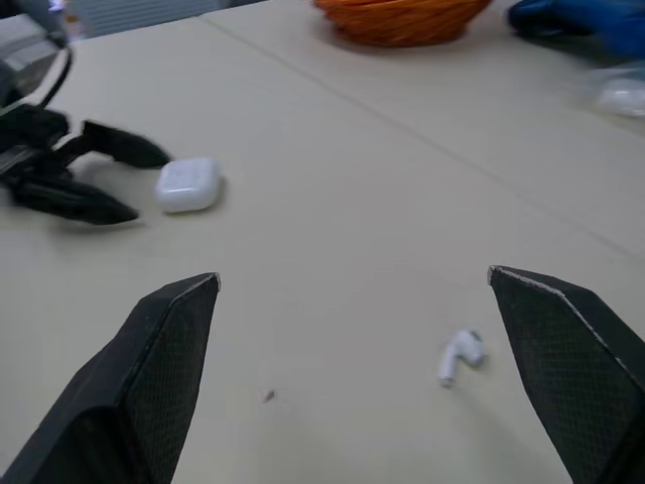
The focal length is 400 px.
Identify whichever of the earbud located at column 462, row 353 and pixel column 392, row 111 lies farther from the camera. pixel column 392, row 111
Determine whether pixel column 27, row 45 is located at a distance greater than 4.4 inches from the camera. yep
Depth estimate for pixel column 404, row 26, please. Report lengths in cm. 47.1 centimetres
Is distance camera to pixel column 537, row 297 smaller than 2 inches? nope
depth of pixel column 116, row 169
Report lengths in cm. 33.0 centimetres
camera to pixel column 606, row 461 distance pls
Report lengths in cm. 6.2 centimetres
